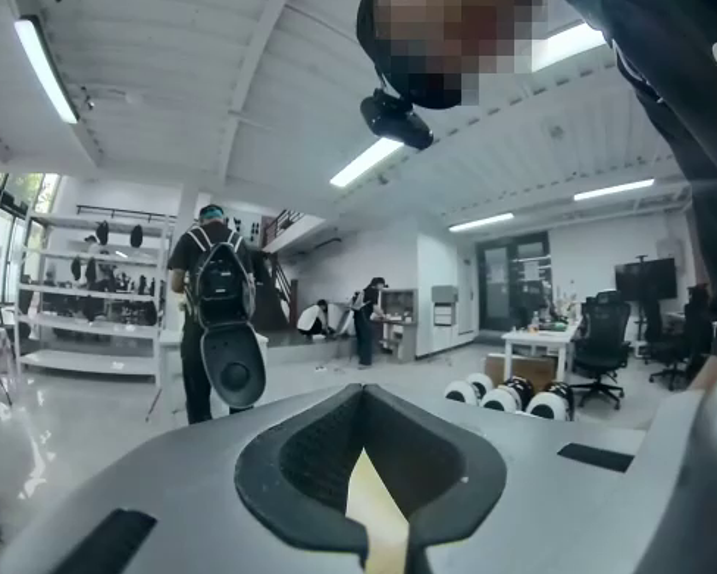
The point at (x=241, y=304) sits 3.9 ft from the camera.
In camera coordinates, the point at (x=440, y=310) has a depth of 11.8 ft.
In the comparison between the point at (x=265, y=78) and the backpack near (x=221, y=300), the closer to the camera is the backpack near (x=221, y=300).
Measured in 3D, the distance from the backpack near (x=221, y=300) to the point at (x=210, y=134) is 6.9 ft.
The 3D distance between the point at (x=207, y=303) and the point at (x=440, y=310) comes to 11.0 ft.
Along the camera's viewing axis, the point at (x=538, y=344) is 5.2 ft out.
